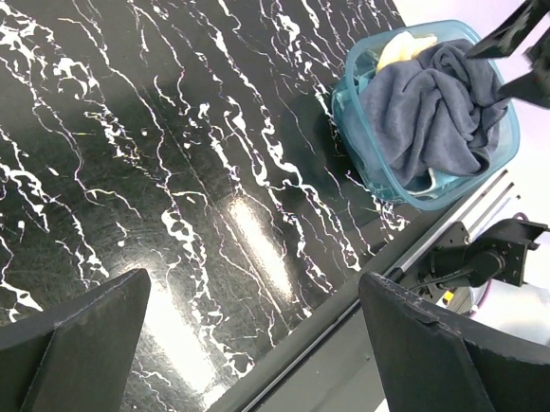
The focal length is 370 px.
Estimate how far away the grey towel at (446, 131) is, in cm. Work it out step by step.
True span ≈ 18.2 cm
Edges: (416, 59), (465, 175)
Span in pixels = √((465 − 416)² + (175 − 59)²) = 126 px
Depth = focal length × true span ÷ span in pixels = 370 × 18.2 ÷ 126 = 53.4 cm
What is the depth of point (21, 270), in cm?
33.5
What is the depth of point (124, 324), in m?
0.123
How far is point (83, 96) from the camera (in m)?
0.386
